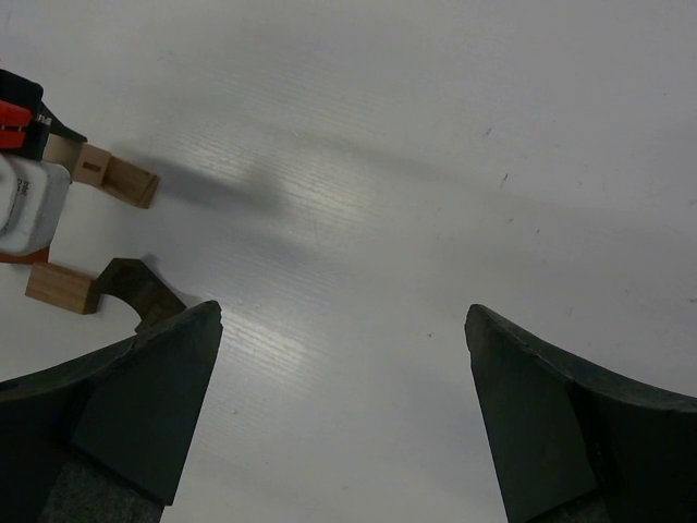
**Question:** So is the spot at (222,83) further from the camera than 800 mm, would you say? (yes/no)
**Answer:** No.

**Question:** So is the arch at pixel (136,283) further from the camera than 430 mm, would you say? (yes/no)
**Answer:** No.

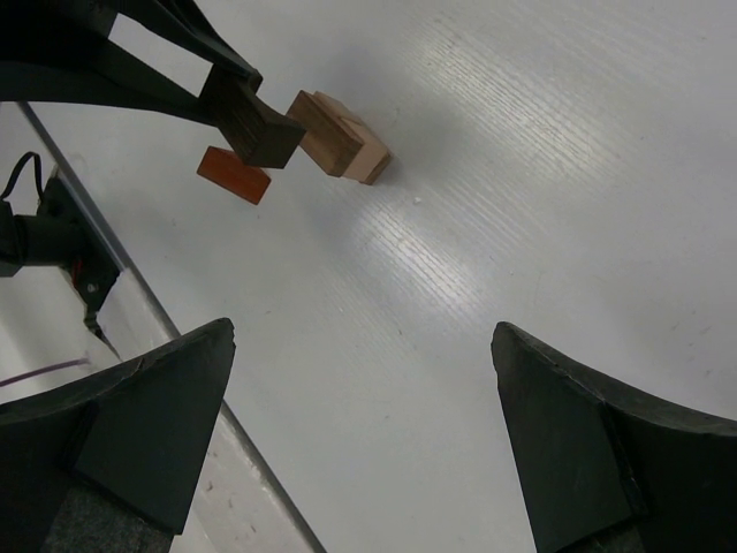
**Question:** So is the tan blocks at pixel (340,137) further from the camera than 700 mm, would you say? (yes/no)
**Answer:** No.

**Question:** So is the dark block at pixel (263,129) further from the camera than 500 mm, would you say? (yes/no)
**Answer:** No.

